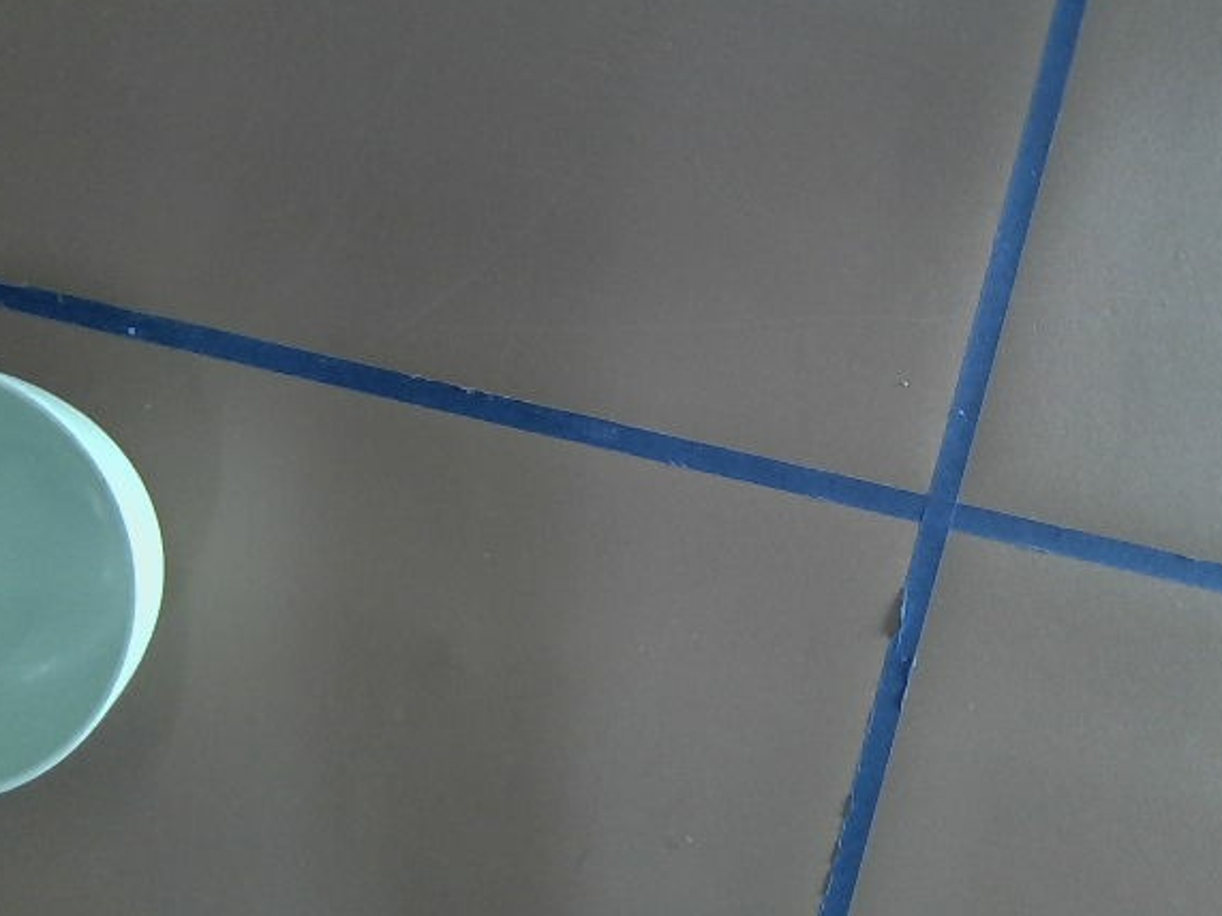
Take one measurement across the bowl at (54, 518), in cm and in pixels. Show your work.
Real size ≈ 10.9 cm
Edge pixels: (57, 399), (57, 762)
Size in the image = 762 - 399 = 363 px
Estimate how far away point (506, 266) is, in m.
0.339
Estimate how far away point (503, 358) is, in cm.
34.1
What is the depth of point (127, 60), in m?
0.335
